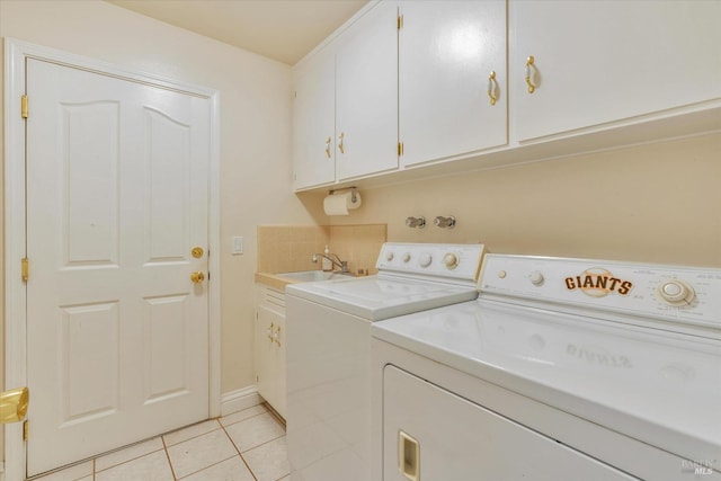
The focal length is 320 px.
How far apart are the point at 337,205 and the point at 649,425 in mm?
1852

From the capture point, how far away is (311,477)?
4.11 ft

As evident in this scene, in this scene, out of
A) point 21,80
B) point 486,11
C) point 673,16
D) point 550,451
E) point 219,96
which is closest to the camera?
point 550,451

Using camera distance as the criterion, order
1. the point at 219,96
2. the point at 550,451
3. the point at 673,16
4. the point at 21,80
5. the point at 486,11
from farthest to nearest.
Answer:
the point at 219,96
the point at 21,80
the point at 486,11
the point at 673,16
the point at 550,451

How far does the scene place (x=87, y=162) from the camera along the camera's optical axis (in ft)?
5.49

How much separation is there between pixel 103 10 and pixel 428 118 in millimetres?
1847

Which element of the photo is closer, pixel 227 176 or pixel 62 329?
pixel 62 329

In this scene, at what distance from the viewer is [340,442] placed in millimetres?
1066

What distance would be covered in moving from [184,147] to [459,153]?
1629 mm

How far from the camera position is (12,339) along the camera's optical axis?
1511 millimetres

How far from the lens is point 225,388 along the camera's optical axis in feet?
6.95

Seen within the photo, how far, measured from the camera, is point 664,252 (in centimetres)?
104

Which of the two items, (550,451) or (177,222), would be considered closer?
(550,451)

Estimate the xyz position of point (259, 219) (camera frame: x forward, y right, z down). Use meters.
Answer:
(2.25, -0.71, -0.15)

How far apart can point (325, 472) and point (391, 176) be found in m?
1.34

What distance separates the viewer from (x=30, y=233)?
1554mm

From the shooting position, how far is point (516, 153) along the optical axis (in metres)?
1.23

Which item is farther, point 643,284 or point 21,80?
point 21,80

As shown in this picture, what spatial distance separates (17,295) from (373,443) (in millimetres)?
1803

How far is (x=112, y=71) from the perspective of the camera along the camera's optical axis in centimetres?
173

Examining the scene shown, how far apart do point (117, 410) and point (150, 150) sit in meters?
1.46

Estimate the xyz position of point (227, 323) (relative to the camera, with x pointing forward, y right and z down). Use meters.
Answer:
(2.12, -0.88, 0.55)

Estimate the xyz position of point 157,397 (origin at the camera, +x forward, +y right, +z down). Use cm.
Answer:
(188, -119, 92)
